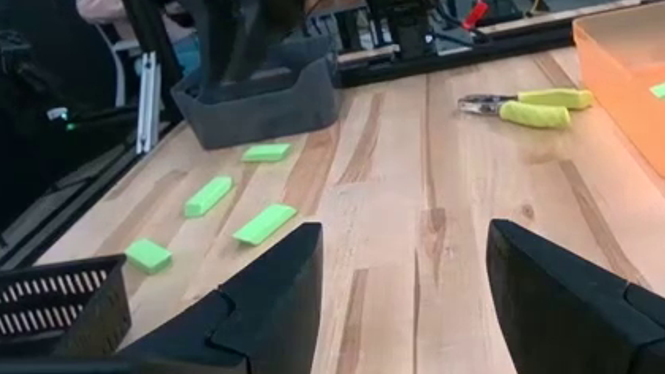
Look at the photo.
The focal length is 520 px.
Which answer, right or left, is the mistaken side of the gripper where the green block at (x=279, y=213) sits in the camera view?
right
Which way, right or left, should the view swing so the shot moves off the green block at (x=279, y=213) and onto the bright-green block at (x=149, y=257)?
left
